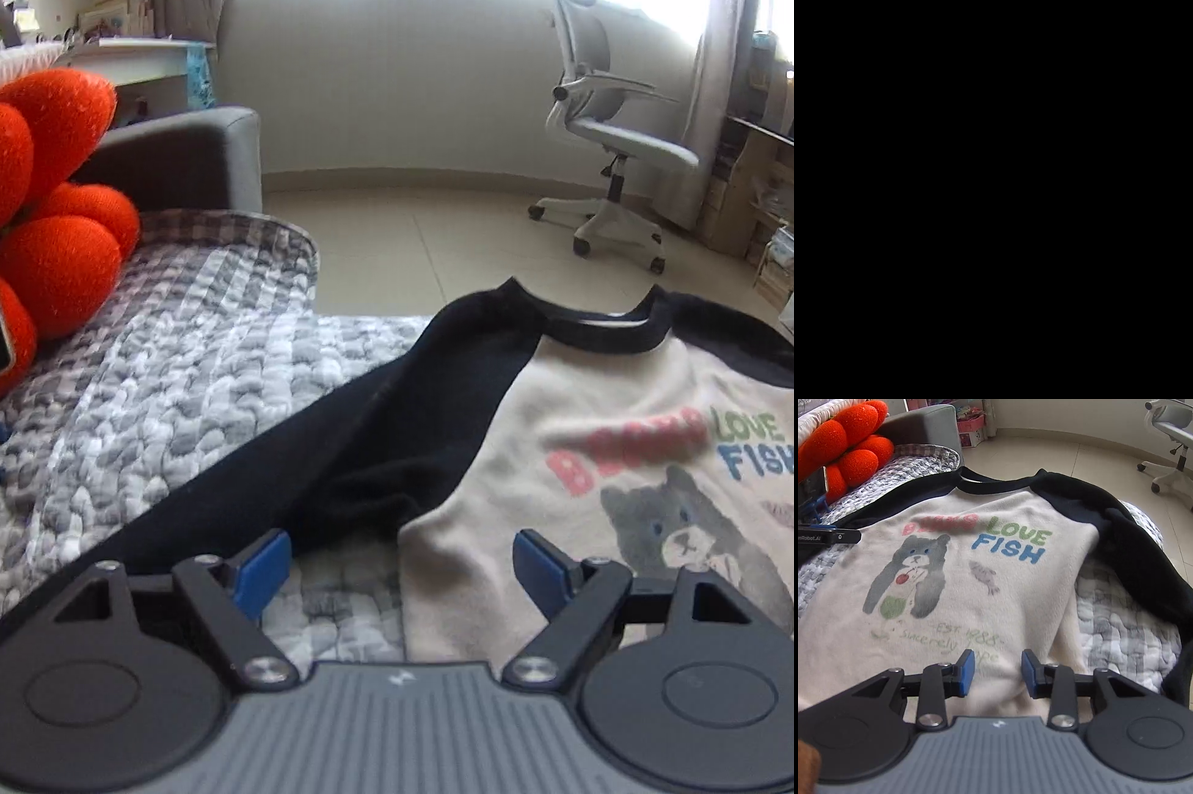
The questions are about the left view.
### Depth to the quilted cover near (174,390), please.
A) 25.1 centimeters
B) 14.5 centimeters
A) 25.1 centimeters

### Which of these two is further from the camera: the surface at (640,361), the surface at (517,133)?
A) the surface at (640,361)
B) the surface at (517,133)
B) the surface at (517,133)

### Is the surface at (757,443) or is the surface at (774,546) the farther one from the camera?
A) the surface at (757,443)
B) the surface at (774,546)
A) the surface at (757,443)

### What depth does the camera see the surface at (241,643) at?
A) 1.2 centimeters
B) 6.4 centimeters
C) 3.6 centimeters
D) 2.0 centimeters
B) 6.4 centimeters

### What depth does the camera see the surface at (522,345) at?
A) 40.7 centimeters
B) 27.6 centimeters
B) 27.6 centimeters

